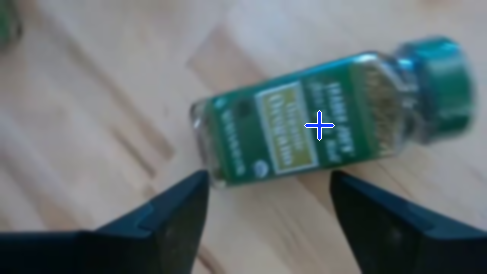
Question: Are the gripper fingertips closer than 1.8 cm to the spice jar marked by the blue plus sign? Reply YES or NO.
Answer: NO

